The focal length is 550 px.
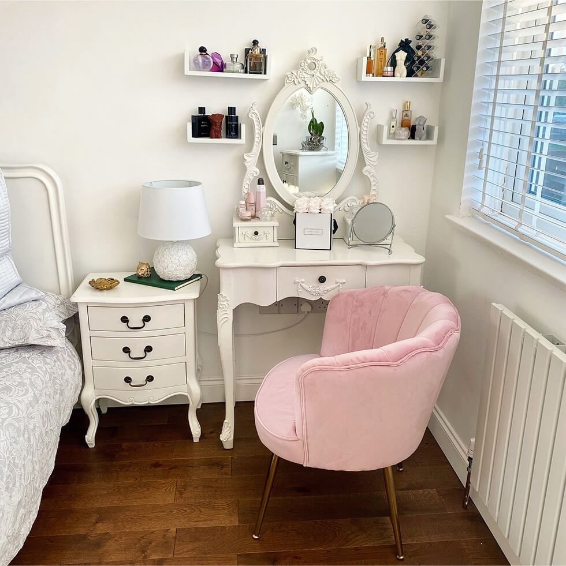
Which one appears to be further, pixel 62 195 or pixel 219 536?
pixel 62 195

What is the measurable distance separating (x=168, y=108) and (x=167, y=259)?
0.64 meters

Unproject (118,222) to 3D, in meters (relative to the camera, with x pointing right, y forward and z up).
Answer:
(-0.73, 2.45, 0.27)

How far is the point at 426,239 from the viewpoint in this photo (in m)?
2.62

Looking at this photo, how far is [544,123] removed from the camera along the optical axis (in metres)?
1.71

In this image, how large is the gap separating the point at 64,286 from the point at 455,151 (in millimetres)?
1744

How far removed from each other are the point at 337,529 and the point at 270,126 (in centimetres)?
161

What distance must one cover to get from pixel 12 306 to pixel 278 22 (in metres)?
1.54

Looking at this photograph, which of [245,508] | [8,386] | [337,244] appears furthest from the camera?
[337,244]

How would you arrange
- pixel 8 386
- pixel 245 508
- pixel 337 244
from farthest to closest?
pixel 337 244 > pixel 245 508 > pixel 8 386

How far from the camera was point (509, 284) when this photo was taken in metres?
1.86

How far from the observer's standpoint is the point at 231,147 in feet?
7.89

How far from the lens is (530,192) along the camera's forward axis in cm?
192

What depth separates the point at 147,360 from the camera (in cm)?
228

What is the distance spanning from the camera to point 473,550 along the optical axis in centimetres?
186

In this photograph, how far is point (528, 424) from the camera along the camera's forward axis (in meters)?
1.59

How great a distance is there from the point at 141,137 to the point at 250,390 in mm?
1299

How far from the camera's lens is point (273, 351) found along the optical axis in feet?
8.92

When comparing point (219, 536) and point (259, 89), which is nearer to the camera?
point (219, 536)

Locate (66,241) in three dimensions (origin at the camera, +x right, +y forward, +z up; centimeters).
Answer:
(-91, 234, 18)

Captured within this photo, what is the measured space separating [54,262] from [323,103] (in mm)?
1327

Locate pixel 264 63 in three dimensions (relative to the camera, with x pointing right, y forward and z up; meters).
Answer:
(-0.07, 2.26, 0.90)

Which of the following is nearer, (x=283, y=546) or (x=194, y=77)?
(x=283, y=546)
